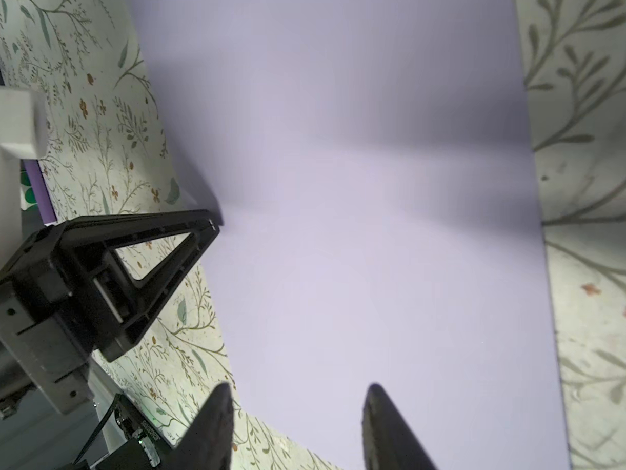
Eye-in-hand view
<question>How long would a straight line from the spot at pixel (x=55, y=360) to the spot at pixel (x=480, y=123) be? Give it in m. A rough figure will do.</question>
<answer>0.19</answer>
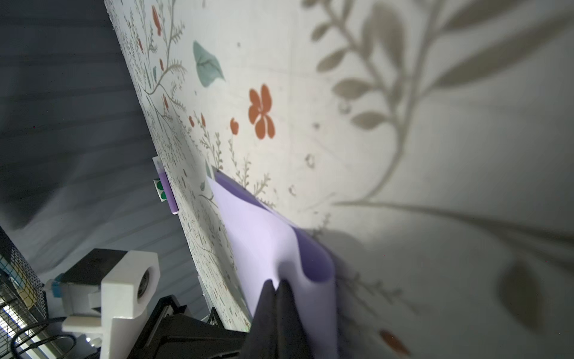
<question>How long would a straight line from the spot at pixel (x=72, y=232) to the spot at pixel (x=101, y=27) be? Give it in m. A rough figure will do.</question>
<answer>0.44</answer>
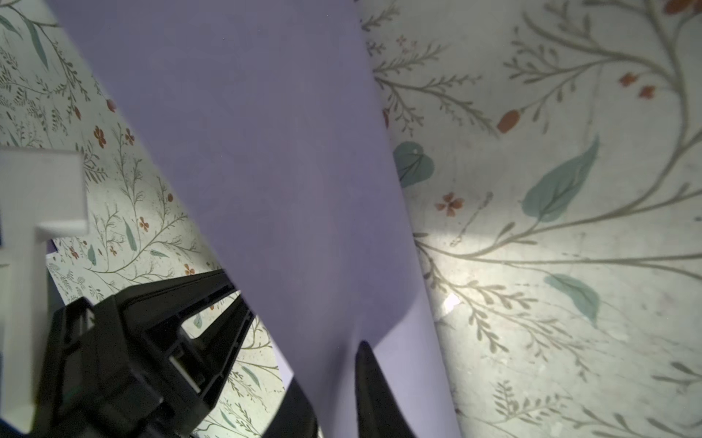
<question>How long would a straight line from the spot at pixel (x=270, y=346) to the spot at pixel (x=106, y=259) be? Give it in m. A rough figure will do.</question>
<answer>0.23</answer>
